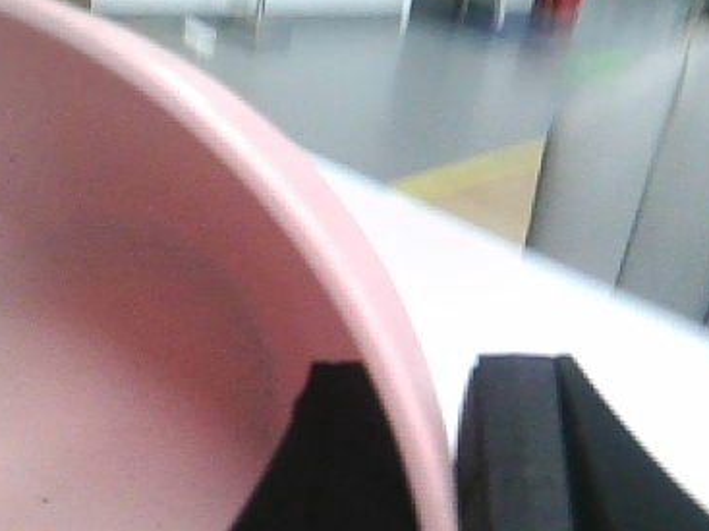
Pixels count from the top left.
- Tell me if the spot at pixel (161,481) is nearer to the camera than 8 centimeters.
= No
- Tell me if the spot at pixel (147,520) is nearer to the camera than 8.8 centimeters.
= No
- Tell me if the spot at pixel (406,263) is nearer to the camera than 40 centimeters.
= No
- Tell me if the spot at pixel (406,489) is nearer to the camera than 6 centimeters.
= No
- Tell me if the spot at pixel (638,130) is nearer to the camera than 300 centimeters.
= Yes
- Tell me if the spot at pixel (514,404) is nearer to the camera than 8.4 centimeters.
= No
